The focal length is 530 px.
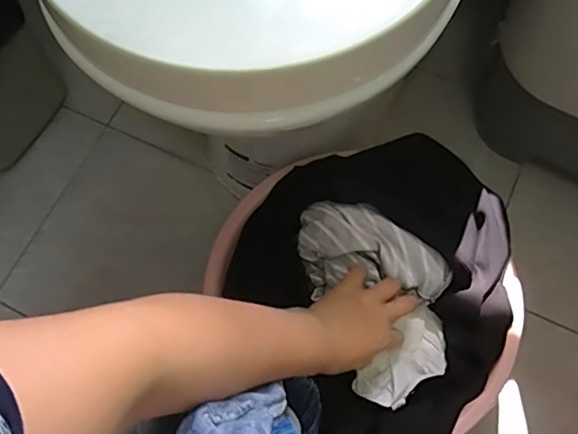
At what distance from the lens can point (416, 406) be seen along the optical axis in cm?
54.6

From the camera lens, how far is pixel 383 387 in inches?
21.65

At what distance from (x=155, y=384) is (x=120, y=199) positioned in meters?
0.552

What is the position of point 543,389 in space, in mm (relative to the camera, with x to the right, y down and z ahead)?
(326, 221, 684)

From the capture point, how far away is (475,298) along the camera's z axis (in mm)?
585

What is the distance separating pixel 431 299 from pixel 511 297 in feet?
0.287

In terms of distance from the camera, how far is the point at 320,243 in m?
0.577

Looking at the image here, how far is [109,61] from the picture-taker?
0.374 m

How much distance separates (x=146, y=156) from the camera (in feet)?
2.671

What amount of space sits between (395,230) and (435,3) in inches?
10.14

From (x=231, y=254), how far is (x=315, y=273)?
108 mm

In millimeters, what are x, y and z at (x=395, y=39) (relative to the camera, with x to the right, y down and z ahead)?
(74, -122, 366)

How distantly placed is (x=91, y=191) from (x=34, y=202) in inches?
3.08

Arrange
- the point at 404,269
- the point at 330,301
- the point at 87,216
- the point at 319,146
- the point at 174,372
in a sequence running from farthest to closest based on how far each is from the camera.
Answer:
the point at 87,216 > the point at 319,146 > the point at 404,269 > the point at 330,301 > the point at 174,372

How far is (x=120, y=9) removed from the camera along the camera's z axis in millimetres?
806

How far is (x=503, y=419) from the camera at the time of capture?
2.206ft

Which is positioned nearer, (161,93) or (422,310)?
(161,93)

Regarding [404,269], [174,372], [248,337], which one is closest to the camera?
[174,372]

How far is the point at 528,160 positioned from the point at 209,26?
0.593 m

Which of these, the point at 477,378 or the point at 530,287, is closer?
the point at 477,378

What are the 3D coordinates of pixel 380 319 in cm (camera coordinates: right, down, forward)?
(8.7, 9.8, 51.0)

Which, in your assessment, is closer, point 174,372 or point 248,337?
point 174,372

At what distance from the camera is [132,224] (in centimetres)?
77.9
